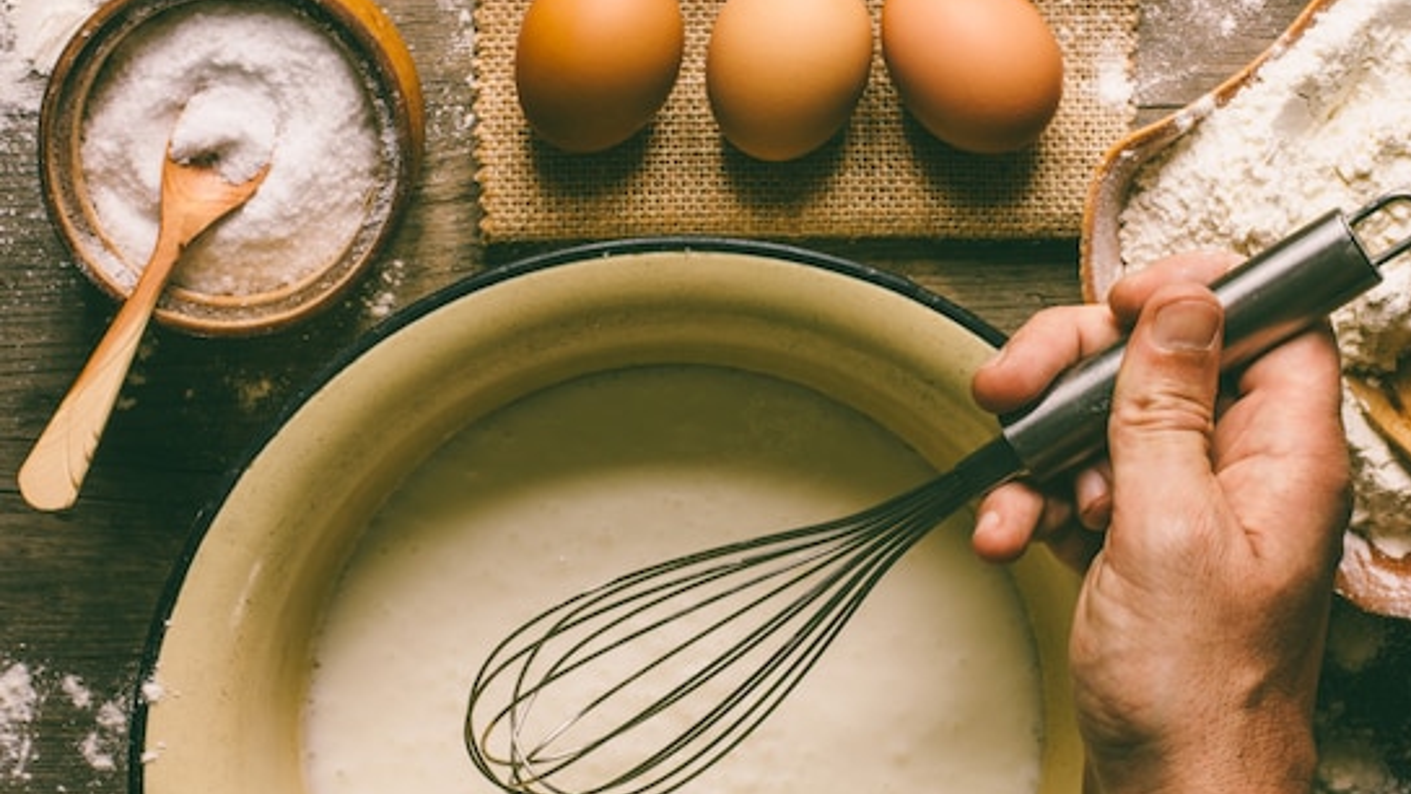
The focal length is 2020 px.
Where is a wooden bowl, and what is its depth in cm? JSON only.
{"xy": [123, 55], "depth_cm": 55.3}
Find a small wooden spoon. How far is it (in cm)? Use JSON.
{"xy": [125, 330], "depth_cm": 53.4}
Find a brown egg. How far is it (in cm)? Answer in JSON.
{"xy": [789, 60], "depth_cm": 54.0}
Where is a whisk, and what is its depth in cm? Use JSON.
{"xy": [800, 590], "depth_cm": 57.0}
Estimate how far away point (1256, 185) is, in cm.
54.1
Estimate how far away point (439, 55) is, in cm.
58.2
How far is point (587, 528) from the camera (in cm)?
57.6
